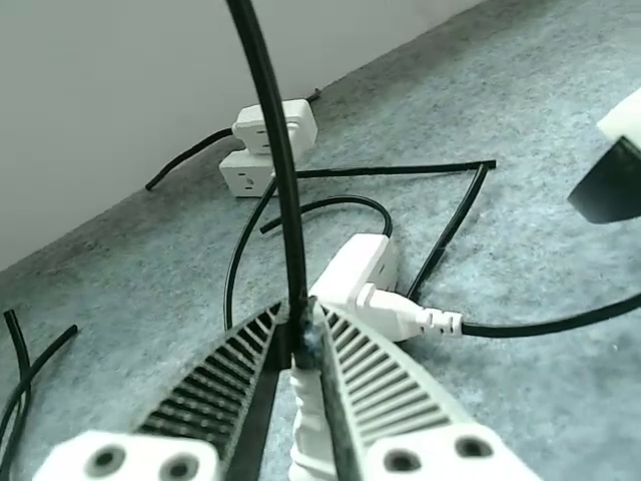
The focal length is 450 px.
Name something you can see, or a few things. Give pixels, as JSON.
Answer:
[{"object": "white plug", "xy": [304, 441]}]

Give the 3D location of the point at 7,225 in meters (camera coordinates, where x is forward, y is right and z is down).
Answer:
(0.396, -0.274, -0.012)

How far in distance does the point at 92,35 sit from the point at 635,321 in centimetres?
40.5

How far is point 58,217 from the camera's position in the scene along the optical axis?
1.359 feet

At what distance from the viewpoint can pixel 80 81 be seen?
374mm

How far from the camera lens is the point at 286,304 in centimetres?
12.3

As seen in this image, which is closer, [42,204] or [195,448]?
[195,448]

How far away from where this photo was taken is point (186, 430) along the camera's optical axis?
8.1 cm

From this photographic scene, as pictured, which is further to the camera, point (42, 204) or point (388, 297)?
point (42, 204)

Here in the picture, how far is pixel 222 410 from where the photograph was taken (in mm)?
86

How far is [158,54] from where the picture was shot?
1.287 ft

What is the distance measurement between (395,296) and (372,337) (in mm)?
82

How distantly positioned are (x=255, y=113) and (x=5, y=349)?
0.236m

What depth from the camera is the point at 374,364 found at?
97 mm

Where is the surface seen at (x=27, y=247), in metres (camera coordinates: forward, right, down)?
(0.413, -0.267, 0.006)

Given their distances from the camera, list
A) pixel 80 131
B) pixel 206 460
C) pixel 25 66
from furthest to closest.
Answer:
pixel 80 131 → pixel 25 66 → pixel 206 460

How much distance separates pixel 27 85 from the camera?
35.7 cm

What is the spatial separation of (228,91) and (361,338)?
383mm
